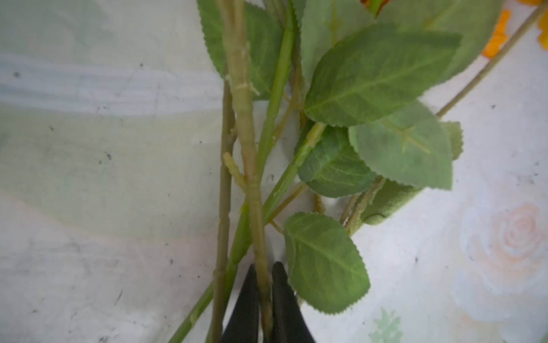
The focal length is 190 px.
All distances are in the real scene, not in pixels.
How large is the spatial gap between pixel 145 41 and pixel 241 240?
91 mm

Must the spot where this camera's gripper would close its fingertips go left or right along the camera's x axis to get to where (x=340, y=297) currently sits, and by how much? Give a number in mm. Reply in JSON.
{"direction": "right", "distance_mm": 31}

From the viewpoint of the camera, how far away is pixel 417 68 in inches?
2.52

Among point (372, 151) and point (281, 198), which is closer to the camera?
point (372, 151)

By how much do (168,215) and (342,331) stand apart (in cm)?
11.3

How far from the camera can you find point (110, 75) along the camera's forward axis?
3.25 inches

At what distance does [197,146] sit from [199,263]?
5.3 centimetres

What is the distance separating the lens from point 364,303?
110 millimetres

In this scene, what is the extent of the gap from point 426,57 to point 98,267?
15.2cm

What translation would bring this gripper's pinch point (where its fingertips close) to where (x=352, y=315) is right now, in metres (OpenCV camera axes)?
(0.049, 0.029, 0.015)

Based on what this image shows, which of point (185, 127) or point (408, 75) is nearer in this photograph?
point (408, 75)

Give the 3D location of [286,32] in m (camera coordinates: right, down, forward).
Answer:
(0.008, -0.052, 0.081)

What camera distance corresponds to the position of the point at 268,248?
0.099 metres

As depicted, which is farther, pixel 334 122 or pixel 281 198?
pixel 281 198

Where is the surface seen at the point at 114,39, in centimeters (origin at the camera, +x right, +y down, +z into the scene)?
(-6.5, -5.0, 8.2)

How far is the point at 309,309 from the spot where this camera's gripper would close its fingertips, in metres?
0.035

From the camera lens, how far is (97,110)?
0.271 ft

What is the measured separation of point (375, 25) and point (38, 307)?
17.6 cm

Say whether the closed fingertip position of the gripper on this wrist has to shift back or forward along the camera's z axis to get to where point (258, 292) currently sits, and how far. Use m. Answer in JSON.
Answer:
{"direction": "back", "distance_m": 0.020}

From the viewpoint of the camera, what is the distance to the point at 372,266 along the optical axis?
4.30 inches

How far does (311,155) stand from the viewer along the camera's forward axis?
0.276ft

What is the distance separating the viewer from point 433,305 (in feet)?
0.387

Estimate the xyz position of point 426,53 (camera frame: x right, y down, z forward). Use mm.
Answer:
(53, -35, 64)

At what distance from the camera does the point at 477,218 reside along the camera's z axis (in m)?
0.119

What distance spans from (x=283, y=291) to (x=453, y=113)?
0.131m
